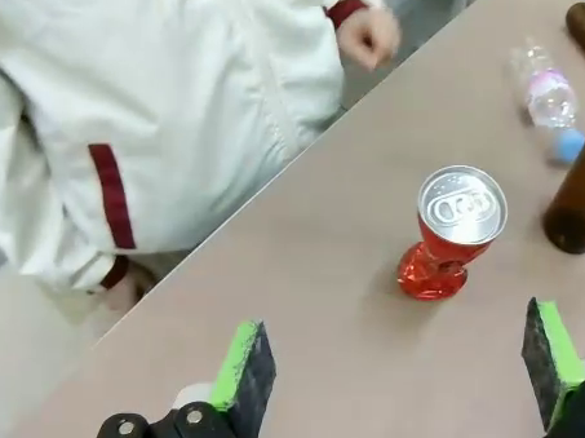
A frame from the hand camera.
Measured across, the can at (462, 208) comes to 41 mm.
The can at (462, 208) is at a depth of 256 mm.
